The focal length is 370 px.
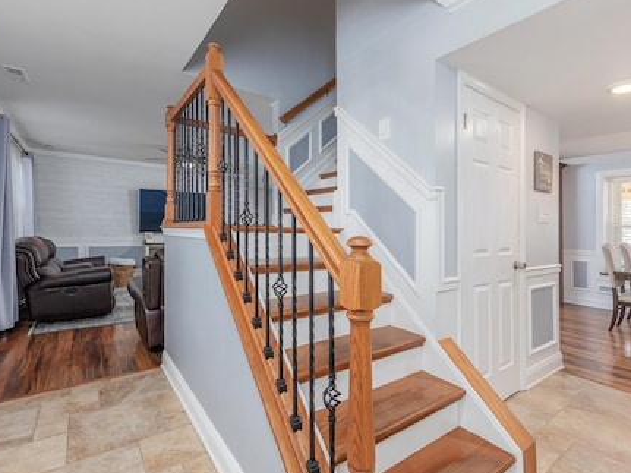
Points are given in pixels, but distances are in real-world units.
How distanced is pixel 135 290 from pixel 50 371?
0.89 m

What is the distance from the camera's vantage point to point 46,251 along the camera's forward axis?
5.29 m

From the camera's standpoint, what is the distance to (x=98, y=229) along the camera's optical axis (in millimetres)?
7461

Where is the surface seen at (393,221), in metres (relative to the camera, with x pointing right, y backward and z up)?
(0.48, -2.25, 0.08)

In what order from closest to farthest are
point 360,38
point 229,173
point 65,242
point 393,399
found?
point 393,399 → point 229,173 → point 360,38 → point 65,242

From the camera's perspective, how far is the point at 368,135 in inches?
95.1

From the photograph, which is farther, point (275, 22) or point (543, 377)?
point (275, 22)

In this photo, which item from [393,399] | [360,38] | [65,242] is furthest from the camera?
[65,242]

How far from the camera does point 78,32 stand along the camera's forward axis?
2.95 metres

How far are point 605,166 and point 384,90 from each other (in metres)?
4.98

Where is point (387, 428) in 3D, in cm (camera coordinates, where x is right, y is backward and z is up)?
(28, -139, -75)

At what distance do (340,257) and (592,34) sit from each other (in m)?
1.79

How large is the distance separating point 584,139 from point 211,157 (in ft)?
14.5

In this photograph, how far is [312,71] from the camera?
4.18 metres

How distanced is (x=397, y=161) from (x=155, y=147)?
5603mm

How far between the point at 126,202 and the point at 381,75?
6796 mm

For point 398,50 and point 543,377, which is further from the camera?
point 543,377

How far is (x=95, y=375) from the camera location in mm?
2825

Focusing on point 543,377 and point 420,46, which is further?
point 543,377

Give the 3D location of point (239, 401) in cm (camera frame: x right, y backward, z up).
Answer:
(-32, -156, -71)

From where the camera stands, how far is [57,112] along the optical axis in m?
4.86

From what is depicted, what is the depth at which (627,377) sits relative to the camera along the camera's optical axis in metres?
2.74

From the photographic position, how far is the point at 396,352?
1764mm
